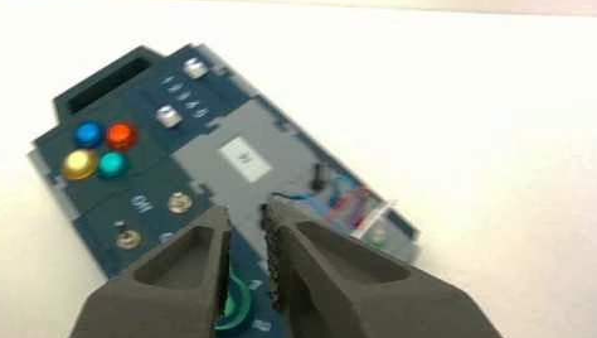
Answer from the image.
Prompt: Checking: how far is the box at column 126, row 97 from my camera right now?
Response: 52.8 cm

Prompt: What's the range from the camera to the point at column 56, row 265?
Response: 50.8 cm

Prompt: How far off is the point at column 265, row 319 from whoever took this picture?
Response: 40.8 cm

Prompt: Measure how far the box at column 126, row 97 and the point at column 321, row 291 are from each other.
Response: 47.8 cm

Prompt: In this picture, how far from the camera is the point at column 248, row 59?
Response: 66.5 cm

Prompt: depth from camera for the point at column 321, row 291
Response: 9.6 cm

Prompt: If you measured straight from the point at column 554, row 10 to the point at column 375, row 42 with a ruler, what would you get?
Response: 21.5 cm

